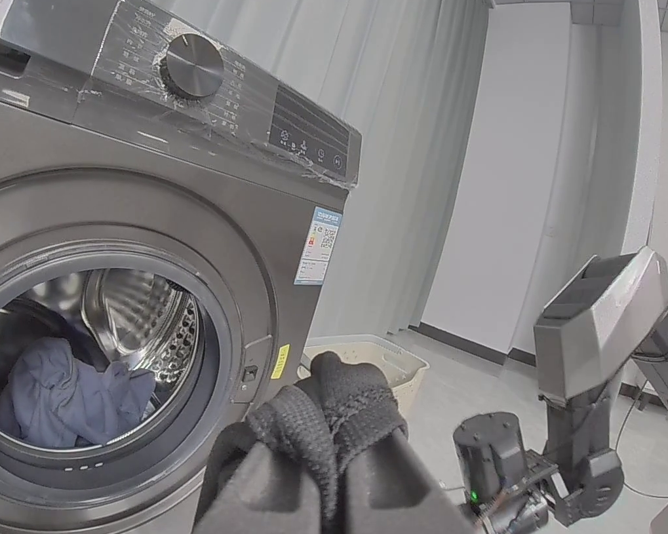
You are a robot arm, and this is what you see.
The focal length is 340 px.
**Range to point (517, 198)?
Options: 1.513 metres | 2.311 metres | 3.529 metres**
2.311 metres

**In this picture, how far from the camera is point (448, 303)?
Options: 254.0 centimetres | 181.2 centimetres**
254.0 centimetres

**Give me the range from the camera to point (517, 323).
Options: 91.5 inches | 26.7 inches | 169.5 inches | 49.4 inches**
91.5 inches

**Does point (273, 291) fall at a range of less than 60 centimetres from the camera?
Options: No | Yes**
Yes

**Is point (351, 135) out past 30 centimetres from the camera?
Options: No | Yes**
Yes

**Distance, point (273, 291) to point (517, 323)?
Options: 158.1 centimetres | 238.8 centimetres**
238.8 centimetres

